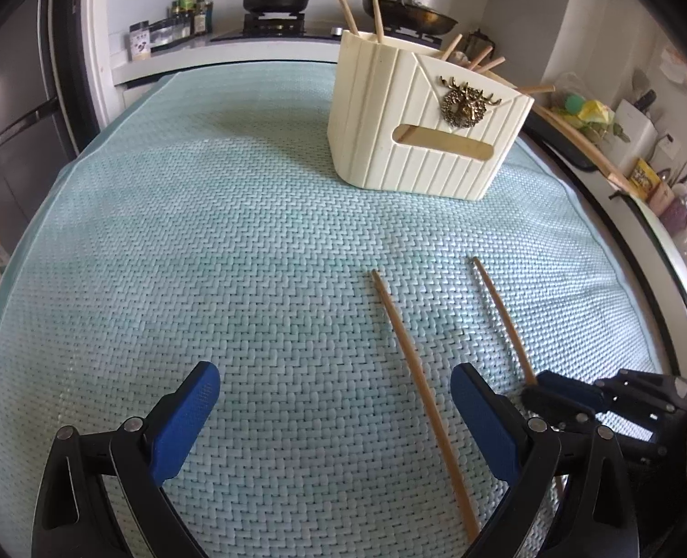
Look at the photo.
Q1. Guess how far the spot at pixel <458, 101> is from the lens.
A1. 16.5 centimeters

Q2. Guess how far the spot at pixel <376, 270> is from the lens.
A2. 18.6 centimeters

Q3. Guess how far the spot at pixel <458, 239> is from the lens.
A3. 21.4 centimeters

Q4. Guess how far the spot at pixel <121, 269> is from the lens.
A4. 15.3 centimeters

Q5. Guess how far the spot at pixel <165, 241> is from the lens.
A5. 17.2 centimeters

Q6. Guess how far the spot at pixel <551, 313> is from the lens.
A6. 19.2 centimeters

